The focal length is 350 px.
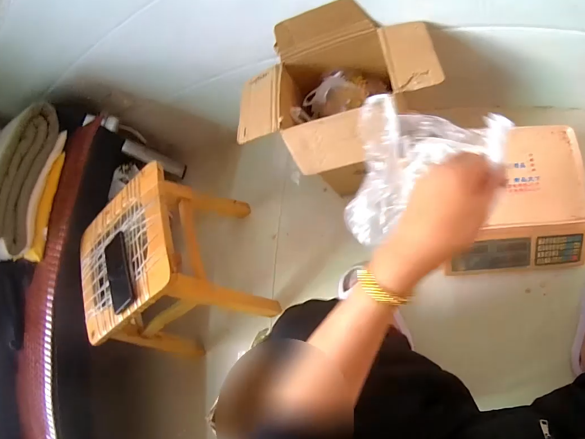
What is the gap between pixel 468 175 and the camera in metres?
0.261

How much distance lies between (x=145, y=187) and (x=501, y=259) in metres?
0.778

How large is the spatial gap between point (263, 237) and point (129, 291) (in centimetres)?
44.4

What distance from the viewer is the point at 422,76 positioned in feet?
1.749

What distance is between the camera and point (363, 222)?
16.33 inches

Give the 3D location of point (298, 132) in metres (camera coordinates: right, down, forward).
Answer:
(0.006, -0.157, 0.618)

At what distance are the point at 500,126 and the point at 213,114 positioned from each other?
985 mm

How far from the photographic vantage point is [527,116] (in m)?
0.714

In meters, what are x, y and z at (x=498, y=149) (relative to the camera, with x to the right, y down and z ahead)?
(0.173, -0.066, 0.259)

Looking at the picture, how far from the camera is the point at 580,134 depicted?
63.4cm

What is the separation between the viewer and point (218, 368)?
959mm

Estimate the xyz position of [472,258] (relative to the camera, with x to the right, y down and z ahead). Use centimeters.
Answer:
(37.1, 7.8, 65.1)

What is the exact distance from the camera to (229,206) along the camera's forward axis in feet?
3.221

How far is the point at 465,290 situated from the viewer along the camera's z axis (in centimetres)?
66.9

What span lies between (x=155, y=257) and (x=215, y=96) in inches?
25.85

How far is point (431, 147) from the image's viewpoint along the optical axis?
0.381 meters
